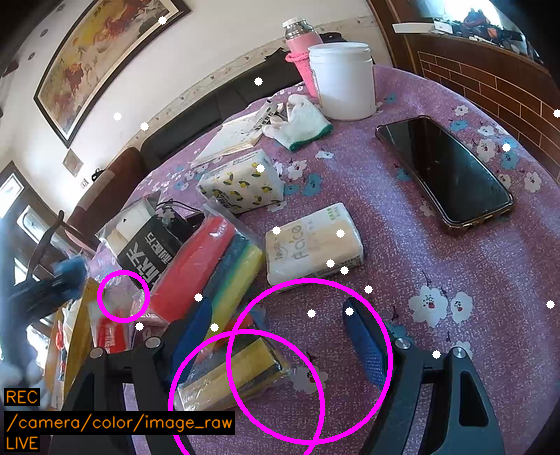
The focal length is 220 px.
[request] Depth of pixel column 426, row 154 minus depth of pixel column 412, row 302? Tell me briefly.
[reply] It's 4.8 centimeters deeper.
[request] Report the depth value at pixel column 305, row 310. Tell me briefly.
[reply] Close to 13.3 centimeters.
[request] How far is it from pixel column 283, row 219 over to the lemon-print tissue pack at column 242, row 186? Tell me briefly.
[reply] Best guess: 5.0 centimeters.
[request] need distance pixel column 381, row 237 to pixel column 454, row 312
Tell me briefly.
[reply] 7.0 centimeters
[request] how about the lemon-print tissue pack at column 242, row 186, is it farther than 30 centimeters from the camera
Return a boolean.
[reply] false
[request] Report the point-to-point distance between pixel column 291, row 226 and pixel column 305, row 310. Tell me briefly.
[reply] I'd say 6.2 centimeters.
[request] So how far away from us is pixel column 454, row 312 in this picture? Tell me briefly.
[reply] Depth: 8.5 centimeters.
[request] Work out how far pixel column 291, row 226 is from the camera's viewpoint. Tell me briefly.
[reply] Close to 16.0 centimeters.
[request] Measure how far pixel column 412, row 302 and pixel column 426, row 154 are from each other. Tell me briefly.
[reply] Close to 13.7 centimeters.
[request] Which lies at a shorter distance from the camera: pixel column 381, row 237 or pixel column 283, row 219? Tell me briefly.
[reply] Pixel column 381, row 237 is closer.
